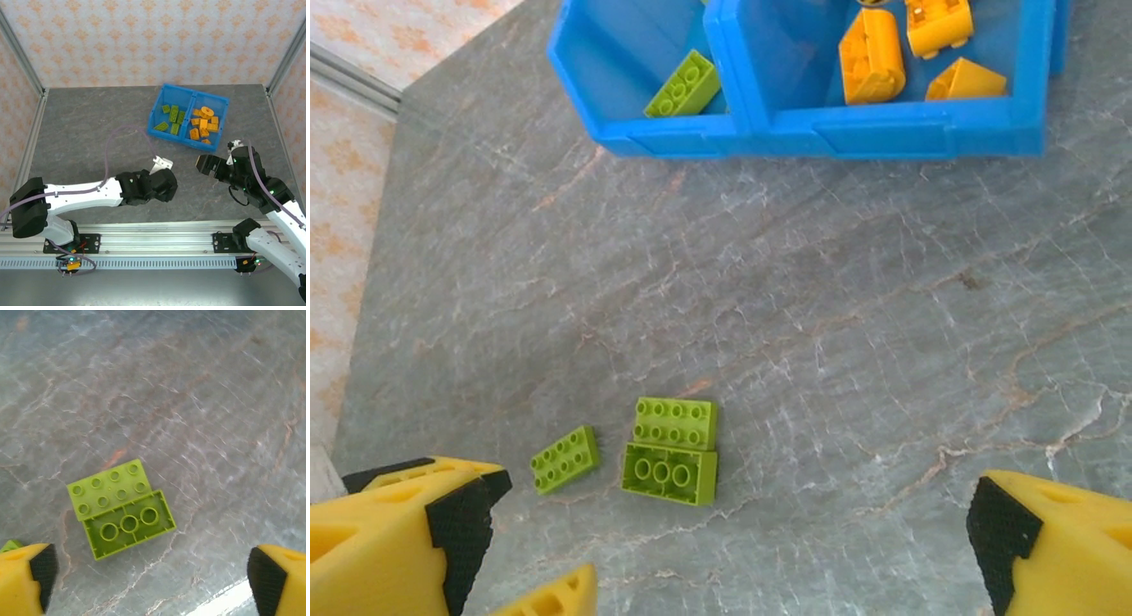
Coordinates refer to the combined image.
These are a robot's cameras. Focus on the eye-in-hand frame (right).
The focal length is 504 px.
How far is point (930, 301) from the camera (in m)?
0.28
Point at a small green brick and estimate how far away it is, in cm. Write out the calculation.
Location: (564, 459)
Edges: (556, 442), (575, 478)
Size in the image = √((575 − 556)² + (478 − 442)²) = 41 px
Real size ≈ 3.3 cm
Depth = focal length × real size / size in the image = 504 × 3.3 / 41 = 40.6 cm
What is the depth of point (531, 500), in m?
0.41
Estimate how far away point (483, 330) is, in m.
0.51
